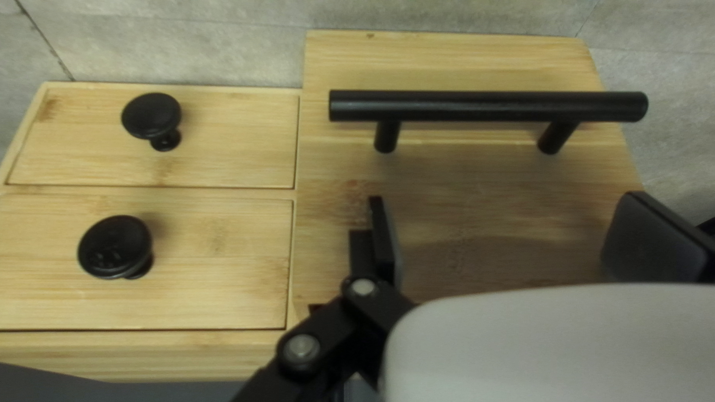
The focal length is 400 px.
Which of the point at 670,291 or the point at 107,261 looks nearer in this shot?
the point at 670,291

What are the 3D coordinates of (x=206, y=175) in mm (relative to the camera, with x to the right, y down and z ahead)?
(-83, -16, 225)

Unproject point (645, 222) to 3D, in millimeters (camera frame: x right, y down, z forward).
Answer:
(97, 6, 133)

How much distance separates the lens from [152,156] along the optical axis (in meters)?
0.228

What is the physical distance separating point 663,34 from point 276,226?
245 mm

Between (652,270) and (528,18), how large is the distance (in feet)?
0.503

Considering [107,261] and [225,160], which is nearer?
[107,261]

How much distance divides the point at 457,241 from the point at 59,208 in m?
0.204

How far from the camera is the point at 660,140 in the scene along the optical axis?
31.7 centimetres

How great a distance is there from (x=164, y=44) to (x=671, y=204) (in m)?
0.487

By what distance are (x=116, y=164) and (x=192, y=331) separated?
107 millimetres

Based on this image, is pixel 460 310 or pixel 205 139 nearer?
pixel 460 310

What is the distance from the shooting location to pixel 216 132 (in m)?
0.240

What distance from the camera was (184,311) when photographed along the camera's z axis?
0.623 feet

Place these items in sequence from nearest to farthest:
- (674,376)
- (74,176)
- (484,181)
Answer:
(674,376) < (484,181) < (74,176)

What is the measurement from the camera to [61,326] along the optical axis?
0.185 metres

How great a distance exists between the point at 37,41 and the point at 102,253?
15.0 centimetres

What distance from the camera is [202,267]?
20.0cm

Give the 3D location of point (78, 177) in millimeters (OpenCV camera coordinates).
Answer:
(-152, -14, 220)

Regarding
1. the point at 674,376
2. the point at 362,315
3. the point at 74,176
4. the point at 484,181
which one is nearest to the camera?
the point at 674,376

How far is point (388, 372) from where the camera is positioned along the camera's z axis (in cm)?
7.2

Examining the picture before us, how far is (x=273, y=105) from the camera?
0.255 metres

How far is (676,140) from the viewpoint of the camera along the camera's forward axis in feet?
1.040
